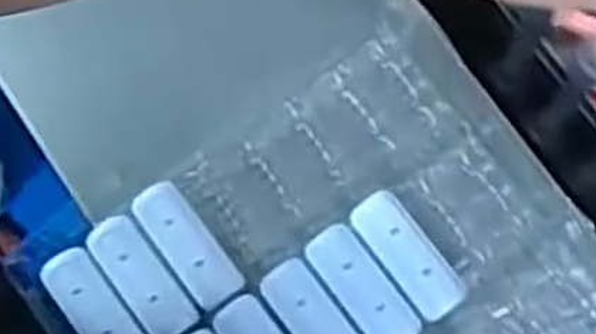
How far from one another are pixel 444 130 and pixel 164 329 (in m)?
0.197

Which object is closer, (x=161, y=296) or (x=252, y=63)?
(x=161, y=296)

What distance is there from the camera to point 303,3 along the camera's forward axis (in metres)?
0.643

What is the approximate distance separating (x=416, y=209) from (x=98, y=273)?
7.17 inches

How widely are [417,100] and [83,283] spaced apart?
0.712 feet

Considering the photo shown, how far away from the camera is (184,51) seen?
66.2 cm

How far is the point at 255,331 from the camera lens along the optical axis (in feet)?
1.909

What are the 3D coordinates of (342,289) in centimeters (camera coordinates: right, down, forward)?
(2.4, 6.7, 58.1)

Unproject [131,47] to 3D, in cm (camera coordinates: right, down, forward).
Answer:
(-10.5, -7.6, 66.5)

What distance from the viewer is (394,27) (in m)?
0.632

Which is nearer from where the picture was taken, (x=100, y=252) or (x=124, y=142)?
(x=100, y=252)

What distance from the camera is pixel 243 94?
0.654 metres

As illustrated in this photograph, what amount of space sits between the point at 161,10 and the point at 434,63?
175 mm

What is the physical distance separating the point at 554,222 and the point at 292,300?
0.166m

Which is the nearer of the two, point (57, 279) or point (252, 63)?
point (57, 279)

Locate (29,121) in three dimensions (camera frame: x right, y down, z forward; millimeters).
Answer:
(-169, -29, 666)

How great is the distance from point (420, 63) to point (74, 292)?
0.239 m

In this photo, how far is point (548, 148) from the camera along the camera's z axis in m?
0.613

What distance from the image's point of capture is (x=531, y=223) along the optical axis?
61.6cm

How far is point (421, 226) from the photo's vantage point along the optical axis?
599 mm

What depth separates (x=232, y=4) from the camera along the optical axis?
2.144 feet
